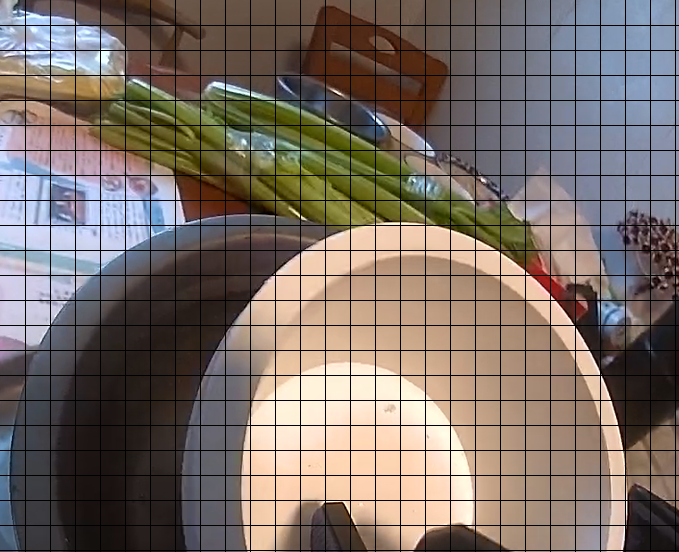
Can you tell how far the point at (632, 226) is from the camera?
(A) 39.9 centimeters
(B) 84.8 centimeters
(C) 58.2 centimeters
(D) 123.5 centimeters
B
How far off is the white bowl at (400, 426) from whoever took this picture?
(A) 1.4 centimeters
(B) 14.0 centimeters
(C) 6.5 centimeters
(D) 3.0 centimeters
B
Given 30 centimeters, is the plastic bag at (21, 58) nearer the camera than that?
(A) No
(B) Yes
A
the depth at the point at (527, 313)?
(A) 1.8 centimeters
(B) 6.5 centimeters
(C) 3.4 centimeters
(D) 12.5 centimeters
D
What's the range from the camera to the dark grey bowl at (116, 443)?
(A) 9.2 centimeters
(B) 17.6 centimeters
A
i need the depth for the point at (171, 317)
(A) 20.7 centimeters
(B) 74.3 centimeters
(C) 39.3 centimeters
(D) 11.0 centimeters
D
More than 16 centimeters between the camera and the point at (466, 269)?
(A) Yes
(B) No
B
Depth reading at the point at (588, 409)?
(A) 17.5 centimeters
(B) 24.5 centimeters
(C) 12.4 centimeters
C
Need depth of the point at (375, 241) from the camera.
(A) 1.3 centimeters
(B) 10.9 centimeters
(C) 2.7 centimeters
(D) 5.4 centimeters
B
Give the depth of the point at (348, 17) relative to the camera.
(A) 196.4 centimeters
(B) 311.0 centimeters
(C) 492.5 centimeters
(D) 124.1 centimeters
D
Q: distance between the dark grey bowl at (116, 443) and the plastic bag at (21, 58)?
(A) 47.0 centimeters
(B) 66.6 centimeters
A
